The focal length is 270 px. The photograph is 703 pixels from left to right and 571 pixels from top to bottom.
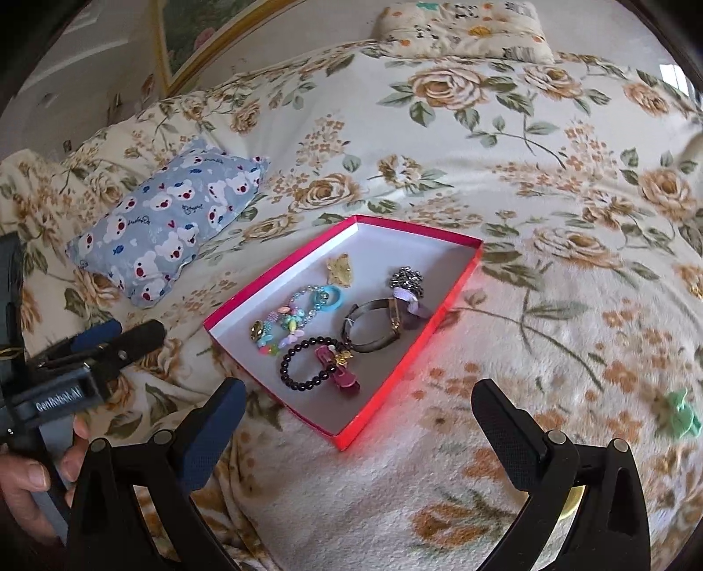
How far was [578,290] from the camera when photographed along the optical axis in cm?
23.0

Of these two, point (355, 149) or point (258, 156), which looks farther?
point (258, 156)

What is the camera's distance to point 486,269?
31.1 centimetres

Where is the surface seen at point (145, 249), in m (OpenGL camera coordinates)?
(-0.467, 0.114, -0.455)

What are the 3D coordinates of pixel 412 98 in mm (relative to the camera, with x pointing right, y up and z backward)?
(125, 457, -476)

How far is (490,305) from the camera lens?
0.26m

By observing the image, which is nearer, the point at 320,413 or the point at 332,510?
the point at 332,510

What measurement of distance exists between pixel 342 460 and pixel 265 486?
6.3cm

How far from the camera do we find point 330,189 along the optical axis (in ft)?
2.00

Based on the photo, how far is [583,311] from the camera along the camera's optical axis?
0.21 meters

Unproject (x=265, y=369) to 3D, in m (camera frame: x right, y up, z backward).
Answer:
(-0.088, -0.066, -0.245)

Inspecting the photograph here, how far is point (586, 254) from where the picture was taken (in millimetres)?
268

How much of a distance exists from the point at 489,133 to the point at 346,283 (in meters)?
0.47

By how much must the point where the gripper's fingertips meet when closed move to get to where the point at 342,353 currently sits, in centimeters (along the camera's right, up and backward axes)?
(-1.3, -0.8, -9.8)

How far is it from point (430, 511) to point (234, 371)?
0.23 metres

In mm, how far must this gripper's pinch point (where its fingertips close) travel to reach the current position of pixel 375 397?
61

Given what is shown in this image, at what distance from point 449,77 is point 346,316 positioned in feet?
1.92

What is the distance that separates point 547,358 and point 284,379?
0.23 metres

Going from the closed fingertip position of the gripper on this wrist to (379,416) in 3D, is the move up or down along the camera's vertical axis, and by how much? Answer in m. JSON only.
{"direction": "down", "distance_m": 0.049}

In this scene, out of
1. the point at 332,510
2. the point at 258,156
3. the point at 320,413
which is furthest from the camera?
the point at 258,156

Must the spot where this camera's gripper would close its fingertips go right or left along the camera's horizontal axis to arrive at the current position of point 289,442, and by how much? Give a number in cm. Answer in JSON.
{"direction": "left", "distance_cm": 5.3}

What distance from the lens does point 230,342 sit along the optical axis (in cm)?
28.3

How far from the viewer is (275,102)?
0.61 meters

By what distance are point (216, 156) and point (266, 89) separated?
0.27 metres

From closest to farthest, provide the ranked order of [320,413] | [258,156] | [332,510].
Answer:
1. [332,510]
2. [320,413]
3. [258,156]

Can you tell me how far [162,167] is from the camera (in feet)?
1.82
